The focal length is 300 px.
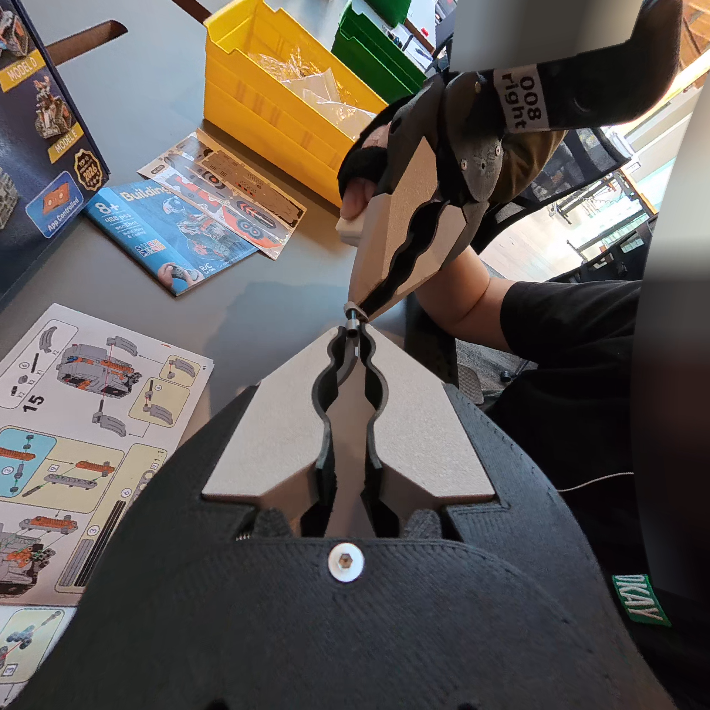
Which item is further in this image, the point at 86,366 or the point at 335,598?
the point at 86,366

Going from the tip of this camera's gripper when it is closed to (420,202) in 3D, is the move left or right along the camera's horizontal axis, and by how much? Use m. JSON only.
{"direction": "right", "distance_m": 0.038}

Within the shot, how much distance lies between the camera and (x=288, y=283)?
0.377 m

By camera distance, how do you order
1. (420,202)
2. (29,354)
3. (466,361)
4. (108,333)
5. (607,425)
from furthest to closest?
(466,361)
(607,425)
(108,333)
(29,354)
(420,202)

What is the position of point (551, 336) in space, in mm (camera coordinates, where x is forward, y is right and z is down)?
(369, 244, -23)

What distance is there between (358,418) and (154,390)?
20.5 cm

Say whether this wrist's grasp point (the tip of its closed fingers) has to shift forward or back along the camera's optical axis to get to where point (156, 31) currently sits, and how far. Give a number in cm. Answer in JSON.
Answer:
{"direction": "forward", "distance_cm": 27.9}

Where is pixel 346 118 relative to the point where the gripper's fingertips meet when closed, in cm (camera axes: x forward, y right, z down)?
(31.7, -1.3, -35.9)

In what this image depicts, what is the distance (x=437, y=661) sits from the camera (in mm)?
40

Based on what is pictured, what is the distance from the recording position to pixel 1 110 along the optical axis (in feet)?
0.609

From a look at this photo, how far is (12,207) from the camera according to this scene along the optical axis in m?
0.200

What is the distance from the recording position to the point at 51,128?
0.218 meters

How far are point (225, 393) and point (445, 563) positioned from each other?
26.9 centimetres

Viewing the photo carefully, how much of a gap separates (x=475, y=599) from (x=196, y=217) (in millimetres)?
403

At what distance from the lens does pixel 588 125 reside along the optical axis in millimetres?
158

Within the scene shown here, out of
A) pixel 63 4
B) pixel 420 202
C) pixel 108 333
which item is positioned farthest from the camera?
pixel 63 4

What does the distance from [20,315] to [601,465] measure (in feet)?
1.694

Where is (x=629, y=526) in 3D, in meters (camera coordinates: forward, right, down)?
(0.263, 0.242, 0.152)

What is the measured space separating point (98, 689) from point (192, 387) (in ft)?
0.836

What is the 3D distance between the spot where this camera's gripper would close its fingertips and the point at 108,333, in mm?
226

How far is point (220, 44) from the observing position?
14.57 inches

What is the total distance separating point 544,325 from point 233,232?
0.400m

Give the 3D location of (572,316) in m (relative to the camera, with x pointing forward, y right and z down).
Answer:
(0.352, 0.257, -0.046)

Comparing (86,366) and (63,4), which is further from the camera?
(63,4)

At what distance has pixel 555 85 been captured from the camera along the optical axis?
15.4 centimetres

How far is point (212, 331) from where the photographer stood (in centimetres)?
29.8

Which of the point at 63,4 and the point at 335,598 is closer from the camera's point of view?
the point at 335,598
